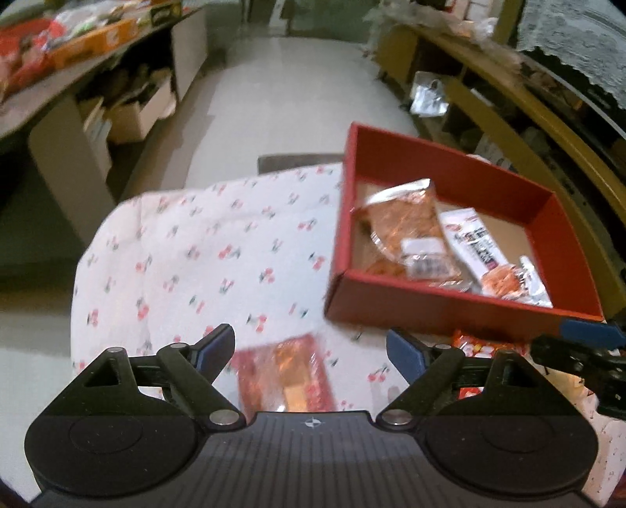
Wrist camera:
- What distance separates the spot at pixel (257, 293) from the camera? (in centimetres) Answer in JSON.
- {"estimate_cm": 23.7}
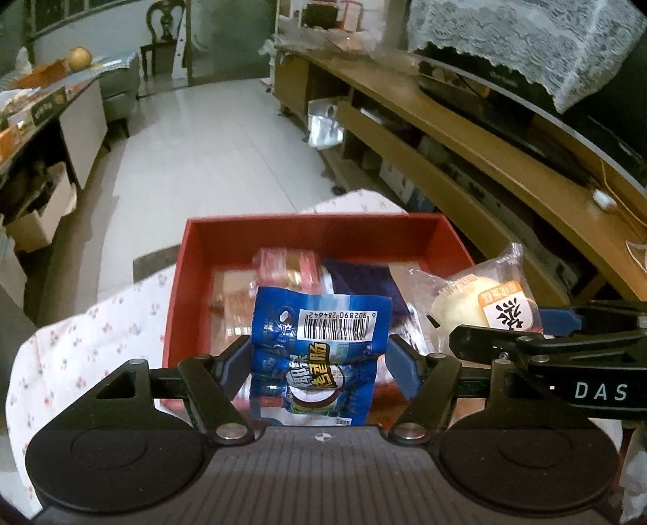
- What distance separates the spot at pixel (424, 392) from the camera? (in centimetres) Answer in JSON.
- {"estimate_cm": 7.9}
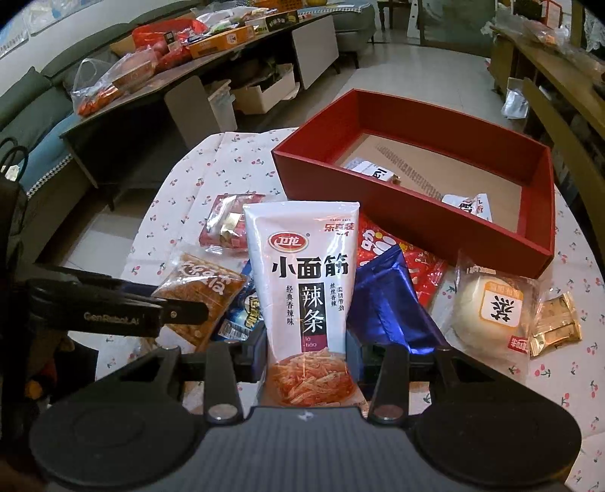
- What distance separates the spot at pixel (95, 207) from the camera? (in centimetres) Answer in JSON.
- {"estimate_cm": 99.6}
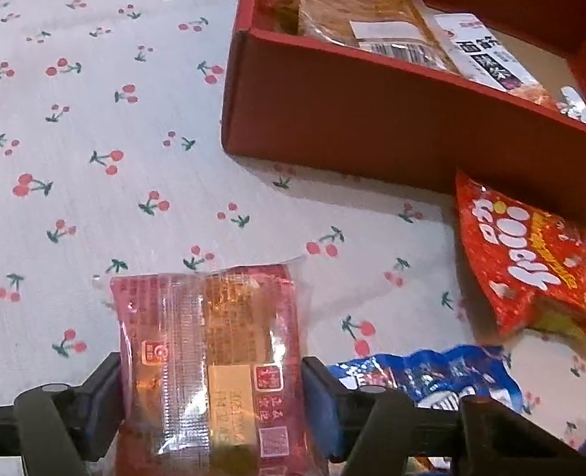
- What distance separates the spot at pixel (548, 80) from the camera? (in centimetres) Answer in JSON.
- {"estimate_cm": 32.2}
